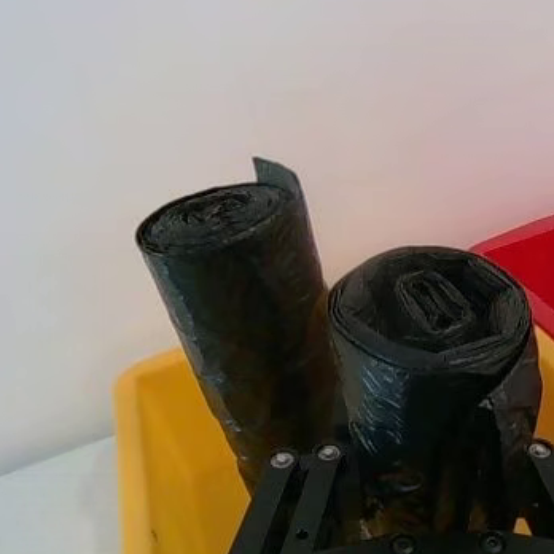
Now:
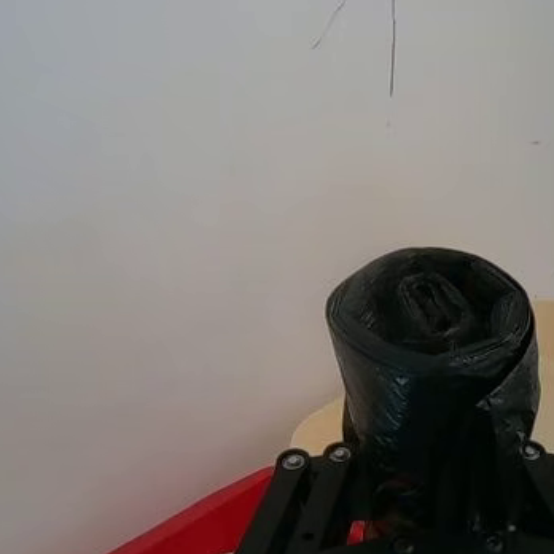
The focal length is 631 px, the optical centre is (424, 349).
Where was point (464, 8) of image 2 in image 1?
out of view
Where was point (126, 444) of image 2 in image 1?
[547, 121]
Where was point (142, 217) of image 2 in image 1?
out of view
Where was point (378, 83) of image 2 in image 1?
out of view
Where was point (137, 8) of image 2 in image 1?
out of view
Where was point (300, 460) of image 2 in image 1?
on the gripper
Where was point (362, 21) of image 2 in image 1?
out of view
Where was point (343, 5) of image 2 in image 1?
out of view
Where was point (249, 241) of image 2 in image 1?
out of view
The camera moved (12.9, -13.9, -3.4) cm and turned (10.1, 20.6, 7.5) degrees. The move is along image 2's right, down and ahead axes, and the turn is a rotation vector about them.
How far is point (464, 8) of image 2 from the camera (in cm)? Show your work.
Same point in image 1: out of view, so can't triangulate
Estimated depth ≈ 54.2 cm
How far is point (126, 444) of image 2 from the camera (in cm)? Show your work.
Same point in image 1: (547, 121)
Lens distortion: small
Corrected for the turn = (547, 121) rotated by (-10.1, -20.6, -7.5) degrees = (295, 242)
Disparity in y = 242 - 444 = -202 px
Pixels from centre = 242 - 349 = -107 px
Depth = (focal length * move down - pixels from centre * move ahead) / disparity = (631 * (-13.9) - (-107) * (-3.4)) / (-202) = (-8770.9 - 363.8) / (-202) = -9134.7 / (-202) = 45.2 cm
